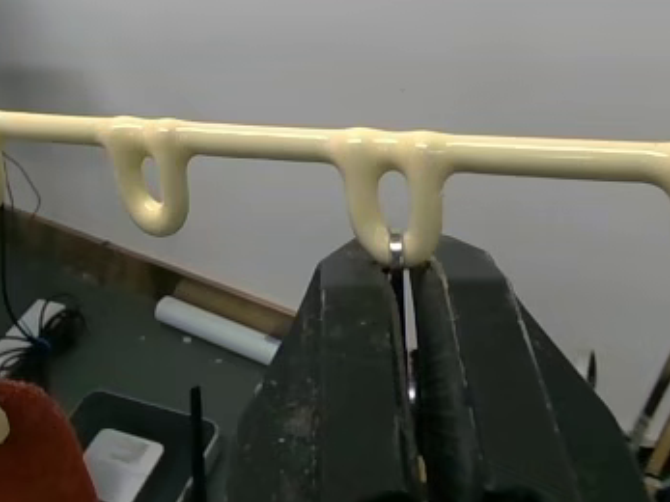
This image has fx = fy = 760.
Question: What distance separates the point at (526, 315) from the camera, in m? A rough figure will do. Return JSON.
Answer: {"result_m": 0.08}

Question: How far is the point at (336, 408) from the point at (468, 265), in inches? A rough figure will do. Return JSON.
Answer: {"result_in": 1}

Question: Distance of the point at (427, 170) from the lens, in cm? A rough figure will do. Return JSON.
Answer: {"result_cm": 9}

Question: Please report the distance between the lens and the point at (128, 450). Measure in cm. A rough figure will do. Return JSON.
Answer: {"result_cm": 109}

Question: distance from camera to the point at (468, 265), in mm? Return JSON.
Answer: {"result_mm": 85}

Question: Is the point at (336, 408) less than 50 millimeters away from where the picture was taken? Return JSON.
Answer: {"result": false}

